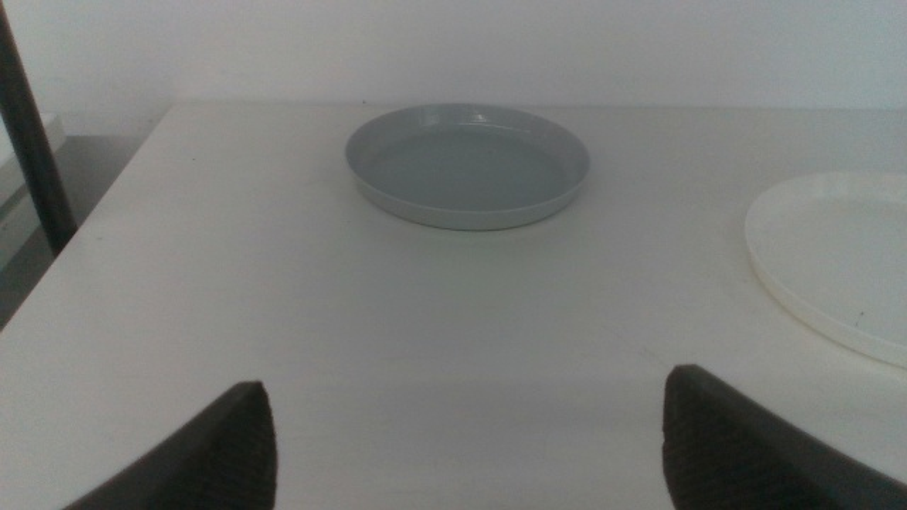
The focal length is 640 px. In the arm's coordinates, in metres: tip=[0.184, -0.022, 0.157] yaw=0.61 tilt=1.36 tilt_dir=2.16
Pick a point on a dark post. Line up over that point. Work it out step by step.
Dark post: pixel (34, 142)
Spot straight below the gripper: below the image
Offset right in the image ≈ -0.249 m
Offset up in the image ≈ 0.280 m
Image right, in the arm's axes = (cos(yaw), sin(yaw)) = (cos(0.61), sin(0.61)) = (0.820, 0.573)
Image up, in the arm's axes = (-sin(yaw), cos(yaw)) = (-0.573, 0.820)
Move = offset right × image right + offset up × image up = -0.249 × (0.820, 0.573) + 0.280 × (-0.573, 0.820) = (-0.365, 0.087) m
Goal = tip + move = (0.184, -0.022) + (-0.365, 0.087) = (-0.181, 0.065) m
Distance to move = √((-0.365)² + 0.087²) = 0.375 m
Lined up before the move (within 0.02 m)? 0.375 ≥ 0.02, so no
